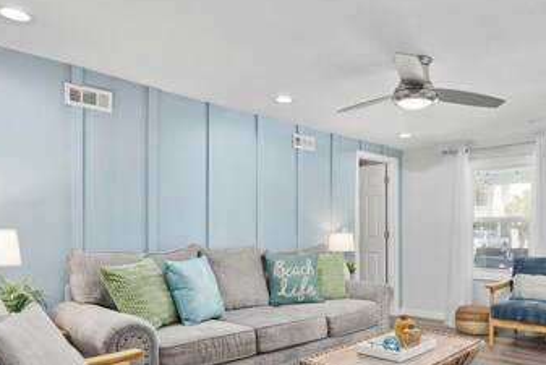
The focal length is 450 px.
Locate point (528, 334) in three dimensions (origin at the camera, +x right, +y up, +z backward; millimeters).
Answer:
(2795, -1656, -4416)

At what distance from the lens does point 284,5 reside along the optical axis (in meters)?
2.38

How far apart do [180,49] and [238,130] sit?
1446 mm

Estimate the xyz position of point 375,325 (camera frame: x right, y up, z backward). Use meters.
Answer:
(0.92, -1.28, -3.84)

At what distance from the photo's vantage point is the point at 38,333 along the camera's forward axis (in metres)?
1.73

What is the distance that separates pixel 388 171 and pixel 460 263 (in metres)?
1.61

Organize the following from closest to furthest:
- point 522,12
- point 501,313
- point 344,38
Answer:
point 522,12 < point 344,38 < point 501,313

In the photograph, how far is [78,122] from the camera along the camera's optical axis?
11.4ft

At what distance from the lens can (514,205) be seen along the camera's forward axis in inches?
197

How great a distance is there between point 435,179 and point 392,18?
3685 millimetres

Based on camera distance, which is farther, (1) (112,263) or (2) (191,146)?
(2) (191,146)

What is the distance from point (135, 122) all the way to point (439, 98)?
230 centimetres

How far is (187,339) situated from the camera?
8.81 ft

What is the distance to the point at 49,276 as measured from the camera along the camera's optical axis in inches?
128

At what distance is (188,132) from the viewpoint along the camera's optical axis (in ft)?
13.3

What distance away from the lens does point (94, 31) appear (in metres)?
2.86

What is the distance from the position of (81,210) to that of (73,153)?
40cm

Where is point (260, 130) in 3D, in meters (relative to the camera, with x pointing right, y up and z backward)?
(-0.09, 0.49, -4.57)

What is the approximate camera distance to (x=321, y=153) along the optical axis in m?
5.11

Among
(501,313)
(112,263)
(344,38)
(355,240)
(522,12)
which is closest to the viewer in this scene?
(522,12)

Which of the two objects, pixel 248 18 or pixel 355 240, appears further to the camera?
pixel 355 240

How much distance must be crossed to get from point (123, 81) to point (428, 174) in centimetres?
380

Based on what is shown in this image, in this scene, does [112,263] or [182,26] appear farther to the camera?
[112,263]
